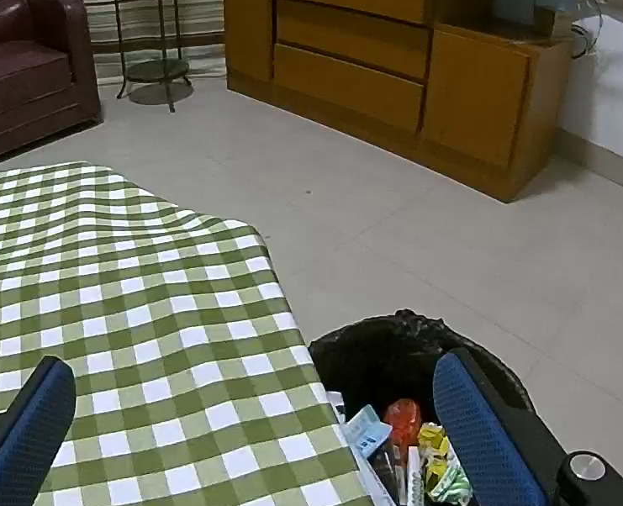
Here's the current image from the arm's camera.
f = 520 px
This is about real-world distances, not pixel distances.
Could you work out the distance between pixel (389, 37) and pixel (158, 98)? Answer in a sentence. A string stretched from pixel (389, 37) to pixel (158, 98) would measure 1.09 meters.
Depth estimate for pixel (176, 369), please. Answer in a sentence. Seen from the camera, pixel (176, 369) lies at a depth of 0.27 meters.
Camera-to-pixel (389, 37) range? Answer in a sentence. Pixel (389, 37) lies at roughly 1.55 meters from the camera.
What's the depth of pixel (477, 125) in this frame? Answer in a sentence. From where the picture was taken, pixel (477, 125) is about 1.49 meters away.
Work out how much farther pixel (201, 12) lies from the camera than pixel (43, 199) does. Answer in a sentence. Along the optical axis, pixel (201, 12) lies beyond pixel (43, 199) by 1.71 meters.
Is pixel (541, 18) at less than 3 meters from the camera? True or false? true
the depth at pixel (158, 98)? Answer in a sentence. The estimated depth of pixel (158, 98) from the camera is 2.12 meters.
